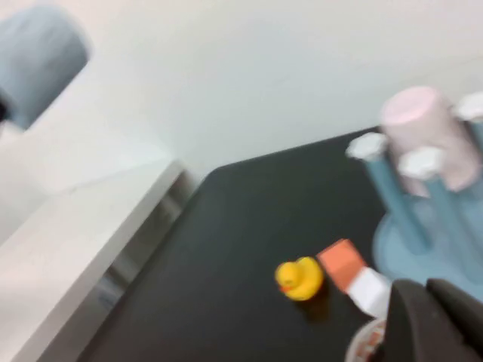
[request] Can you estimate how wide the orange block actually is?
[reply] 33 millimeters
[request] Let me know the depth of the orange block.
[reply] 433 millimeters
